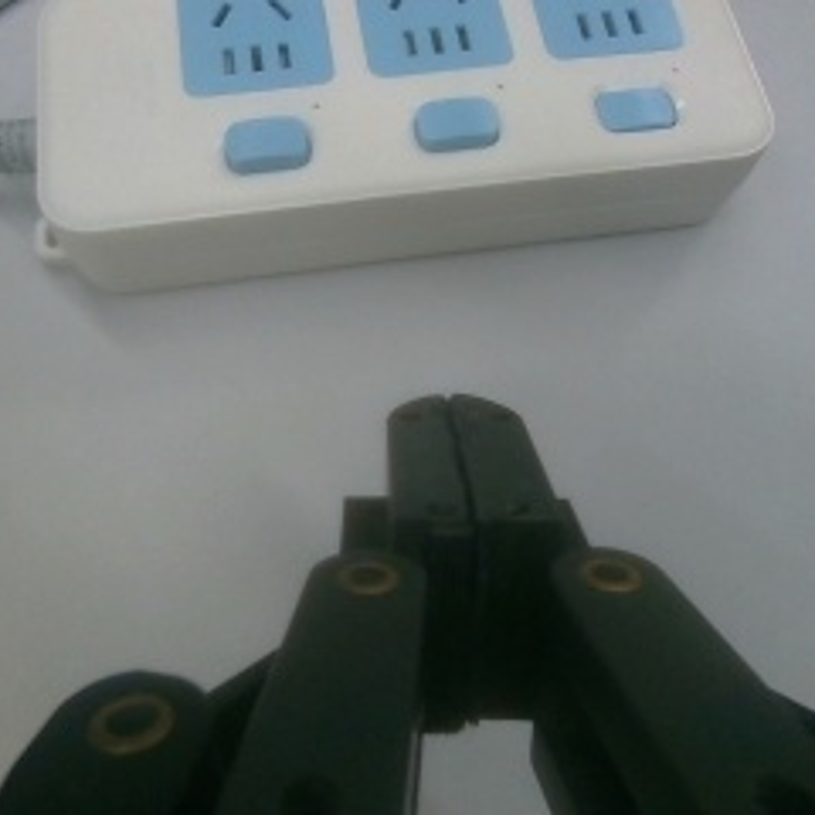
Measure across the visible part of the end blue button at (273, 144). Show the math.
Physical size ≈ 1.8 cm
Opposite edges: (224, 150), (309, 140)
Size in pixels = √((309 − 224)² + (150 − 140)²) = 86 px
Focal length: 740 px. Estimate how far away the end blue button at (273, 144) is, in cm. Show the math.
Depth = focal length × physical size / size in pixels = 740 × 1.8 / 86 = 15.5 cm
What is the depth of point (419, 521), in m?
0.081
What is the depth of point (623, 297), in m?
0.185
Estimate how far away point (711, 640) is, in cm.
6.3
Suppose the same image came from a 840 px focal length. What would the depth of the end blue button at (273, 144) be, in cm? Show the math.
Depth = focal length × physical size / size in pixels = 840 × 1.8 / 86 = 17.6 cm
